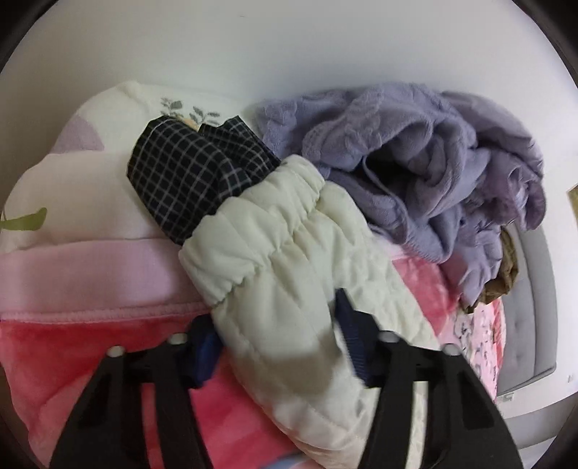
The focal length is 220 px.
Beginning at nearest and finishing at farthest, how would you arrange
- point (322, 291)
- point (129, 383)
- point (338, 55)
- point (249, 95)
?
1. point (129, 383)
2. point (322, 291)
3. point (338, 55)
4. point (249, 95)

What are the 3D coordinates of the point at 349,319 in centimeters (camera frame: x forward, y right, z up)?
(9.0, 2.8, -3.3)

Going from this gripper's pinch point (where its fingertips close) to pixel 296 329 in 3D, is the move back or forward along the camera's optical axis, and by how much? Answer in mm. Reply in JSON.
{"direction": "back", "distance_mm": 42}

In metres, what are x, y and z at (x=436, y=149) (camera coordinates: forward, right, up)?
(0.179, 0.159, 0.099)

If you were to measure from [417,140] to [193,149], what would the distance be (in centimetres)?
20.0

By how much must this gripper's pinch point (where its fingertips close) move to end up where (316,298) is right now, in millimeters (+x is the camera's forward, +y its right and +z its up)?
(-35, 14, 10)

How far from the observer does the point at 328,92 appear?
0.261m

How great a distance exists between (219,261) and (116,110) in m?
0.204

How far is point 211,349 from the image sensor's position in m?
0.083

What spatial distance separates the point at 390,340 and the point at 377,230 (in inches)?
6.52

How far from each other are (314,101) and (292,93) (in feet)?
0.235

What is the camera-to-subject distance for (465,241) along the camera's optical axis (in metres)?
0.306

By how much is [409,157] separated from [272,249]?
0.624 feet

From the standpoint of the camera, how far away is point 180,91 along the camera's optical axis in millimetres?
203

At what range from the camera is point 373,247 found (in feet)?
0.454

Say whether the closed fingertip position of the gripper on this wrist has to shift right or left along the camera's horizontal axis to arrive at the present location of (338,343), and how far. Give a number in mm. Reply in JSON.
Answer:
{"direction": "right", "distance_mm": 25}

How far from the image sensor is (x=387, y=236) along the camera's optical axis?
223 mm

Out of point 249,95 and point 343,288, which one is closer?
point 343,288

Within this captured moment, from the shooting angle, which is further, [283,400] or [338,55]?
[338,55]

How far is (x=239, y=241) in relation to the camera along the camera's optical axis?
0.288 feet

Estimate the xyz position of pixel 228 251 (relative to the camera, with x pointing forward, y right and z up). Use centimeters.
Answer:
(8.7, -2.3, -0.3)

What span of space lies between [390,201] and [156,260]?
21.2 cm

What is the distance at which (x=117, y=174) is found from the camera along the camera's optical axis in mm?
122

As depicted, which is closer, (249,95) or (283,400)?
(283,400)

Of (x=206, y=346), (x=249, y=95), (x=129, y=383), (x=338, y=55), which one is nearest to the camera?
(x=129, y=383)

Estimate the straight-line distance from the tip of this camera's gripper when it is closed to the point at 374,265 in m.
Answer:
0.060

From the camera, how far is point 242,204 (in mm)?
89
